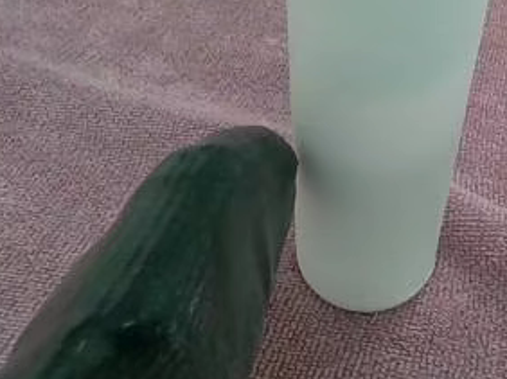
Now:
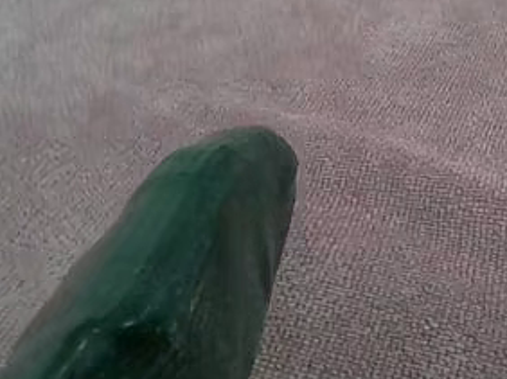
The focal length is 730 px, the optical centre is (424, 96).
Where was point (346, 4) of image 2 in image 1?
out of view
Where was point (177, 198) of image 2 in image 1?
on the gripper
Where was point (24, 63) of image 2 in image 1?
out of view
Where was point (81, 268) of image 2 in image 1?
on the gripper
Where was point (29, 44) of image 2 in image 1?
out of view
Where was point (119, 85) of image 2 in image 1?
out of view
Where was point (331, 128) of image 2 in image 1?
out of view
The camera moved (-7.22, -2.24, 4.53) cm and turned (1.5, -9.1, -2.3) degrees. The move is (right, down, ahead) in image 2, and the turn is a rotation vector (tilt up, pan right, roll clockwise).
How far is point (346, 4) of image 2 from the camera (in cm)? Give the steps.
Same point in image 1: out of view, so can't triangulate
Estimated depth ≈ 22.5 cm
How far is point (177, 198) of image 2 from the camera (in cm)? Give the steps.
Same point in image 1: it moves with the camera, so can't triangulate
Estimated depth ≈ 7.5 cm
